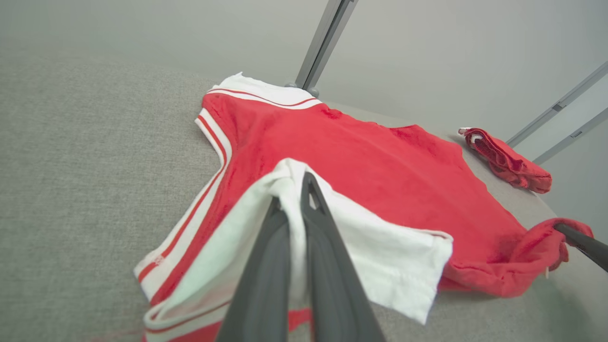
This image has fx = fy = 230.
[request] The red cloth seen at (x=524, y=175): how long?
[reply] 0.208 meters
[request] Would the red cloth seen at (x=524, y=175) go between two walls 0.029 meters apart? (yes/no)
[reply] no
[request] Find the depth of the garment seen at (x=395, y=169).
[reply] 0.290 meters
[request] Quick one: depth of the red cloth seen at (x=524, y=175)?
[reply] 0.419 meters
